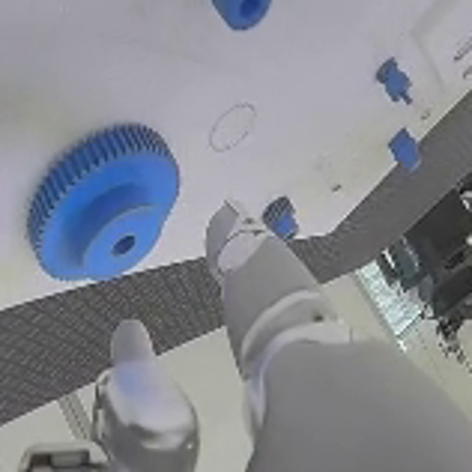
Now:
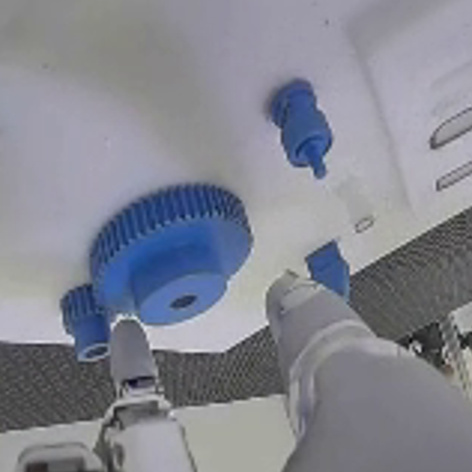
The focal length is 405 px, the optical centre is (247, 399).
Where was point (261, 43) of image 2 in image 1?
[375, 53]
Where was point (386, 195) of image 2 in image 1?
[434, 93]
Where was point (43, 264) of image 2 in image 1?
[262, 190]
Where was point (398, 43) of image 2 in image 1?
[433, 27]
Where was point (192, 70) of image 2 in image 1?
[349, 74]
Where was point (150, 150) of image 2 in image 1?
[325, 114]
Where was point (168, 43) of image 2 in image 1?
[342, 68]
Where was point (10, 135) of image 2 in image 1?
[275, 125]
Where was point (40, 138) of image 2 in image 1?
[286, 123]
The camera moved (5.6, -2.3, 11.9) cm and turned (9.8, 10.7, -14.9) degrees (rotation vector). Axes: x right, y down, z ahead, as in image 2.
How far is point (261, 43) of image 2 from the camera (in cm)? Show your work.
Match in image 1: (375, 53)
Lens distortion: too large to triangulate
Depth ≈ 8.2 cm
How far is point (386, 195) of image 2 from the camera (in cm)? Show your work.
Match in image 1: (434, 93)
Lens distortion: too large to triangulate
Depth ≈ 17.2 cm
